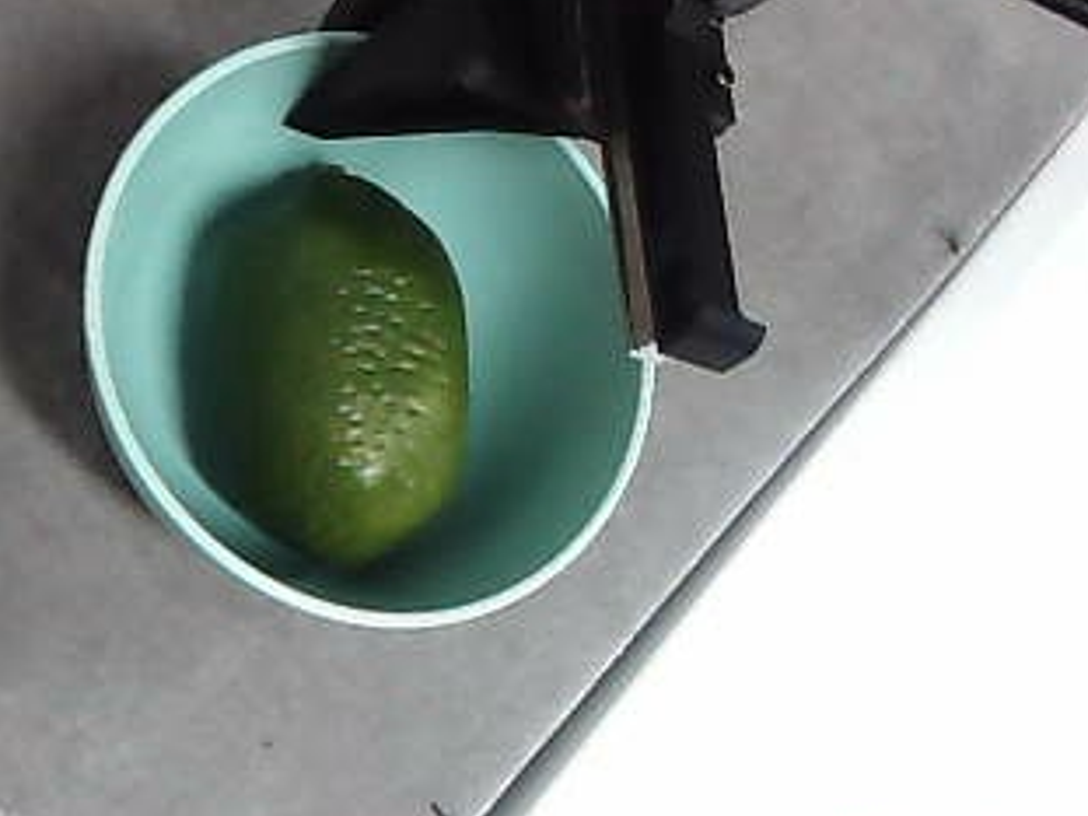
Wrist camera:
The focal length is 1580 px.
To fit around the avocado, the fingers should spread 5.3 cm.
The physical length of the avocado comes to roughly 8.6 cm.
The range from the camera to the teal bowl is 31.6 cm.
